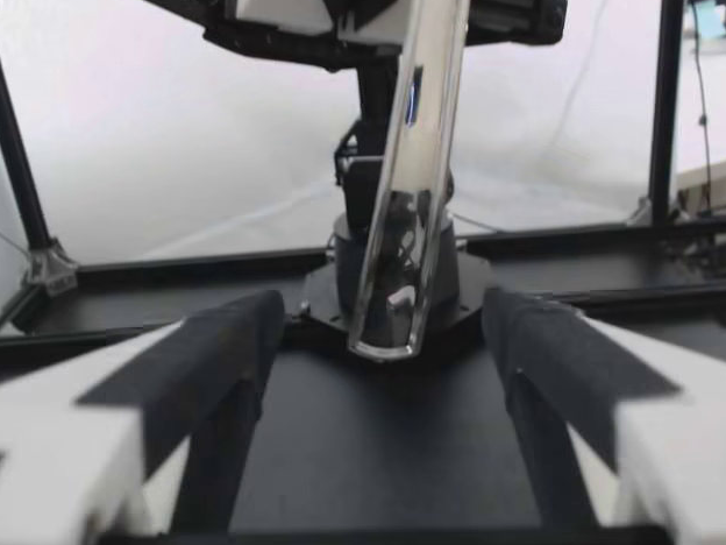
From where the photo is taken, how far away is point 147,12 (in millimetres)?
862

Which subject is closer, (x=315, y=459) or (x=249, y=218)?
(x=315, y=459)

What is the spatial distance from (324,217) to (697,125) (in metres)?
0.61

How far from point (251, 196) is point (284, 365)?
0.36 meters

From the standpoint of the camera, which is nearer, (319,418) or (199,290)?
(319,418)

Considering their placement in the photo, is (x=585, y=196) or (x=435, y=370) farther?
(x=585, y=196)

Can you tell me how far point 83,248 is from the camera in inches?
37.25

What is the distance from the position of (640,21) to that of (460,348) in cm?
44.3

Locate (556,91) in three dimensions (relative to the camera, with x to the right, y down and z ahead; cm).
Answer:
(23.8, -22.3, 90.2)

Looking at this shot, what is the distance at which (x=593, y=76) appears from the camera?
875mm

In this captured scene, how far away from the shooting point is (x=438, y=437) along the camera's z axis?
572 mm

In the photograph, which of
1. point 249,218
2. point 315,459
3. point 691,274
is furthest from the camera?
point 249,218

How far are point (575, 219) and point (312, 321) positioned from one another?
380mm

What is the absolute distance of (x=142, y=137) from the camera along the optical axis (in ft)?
3.01

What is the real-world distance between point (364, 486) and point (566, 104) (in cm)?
57.4

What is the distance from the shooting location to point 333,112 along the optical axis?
3.214 ft

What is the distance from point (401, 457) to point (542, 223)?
0.45 meters

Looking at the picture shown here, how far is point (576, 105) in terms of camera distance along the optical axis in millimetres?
900

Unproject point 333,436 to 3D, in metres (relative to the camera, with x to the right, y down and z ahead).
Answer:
(-0.023, 0.129, 0.588)

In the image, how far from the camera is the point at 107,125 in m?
0.90

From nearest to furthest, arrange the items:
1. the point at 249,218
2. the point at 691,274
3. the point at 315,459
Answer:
the point at 315,459 → the point at 691,274 → the point at 249,218

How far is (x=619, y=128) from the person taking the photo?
0.89 metres

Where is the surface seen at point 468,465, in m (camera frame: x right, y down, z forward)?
(0.077, 0.141, 0.540)
